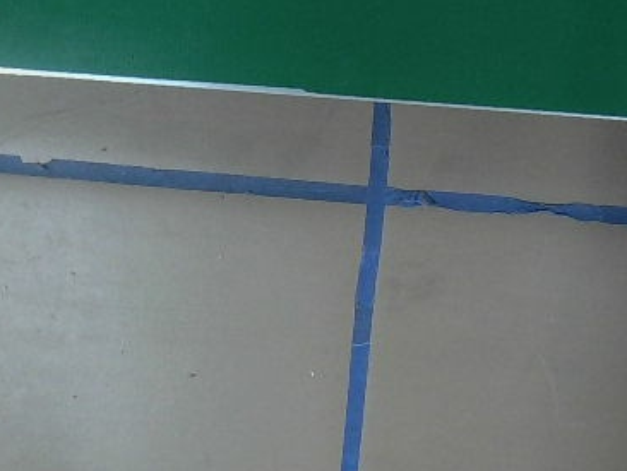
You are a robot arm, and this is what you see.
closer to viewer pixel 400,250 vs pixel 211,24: Pixel 211,24
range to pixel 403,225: 0.439 m
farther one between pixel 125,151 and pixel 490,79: Pixel 125,151
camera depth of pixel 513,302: 0.446 m
